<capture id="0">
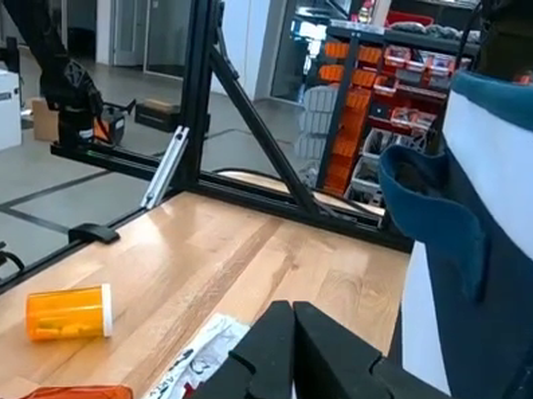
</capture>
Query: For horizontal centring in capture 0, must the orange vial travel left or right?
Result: right
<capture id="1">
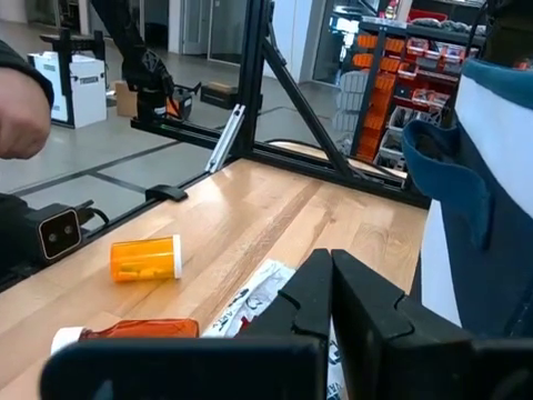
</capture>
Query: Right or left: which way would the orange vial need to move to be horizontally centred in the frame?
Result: right
